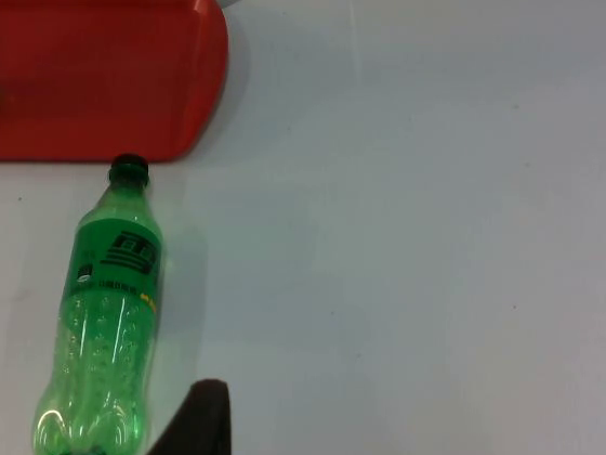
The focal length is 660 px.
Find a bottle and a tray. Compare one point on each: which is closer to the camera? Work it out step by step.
Bottle: at (90, 412), depth ≈ 37.9 cm
Tray: at (106, 74), depth ≈ 64.9 cm
Depths: 37.9 < 64.9
Closer to the camera: bottle
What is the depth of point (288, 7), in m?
0.73
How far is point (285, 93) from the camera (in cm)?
63.1
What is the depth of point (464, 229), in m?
0.52
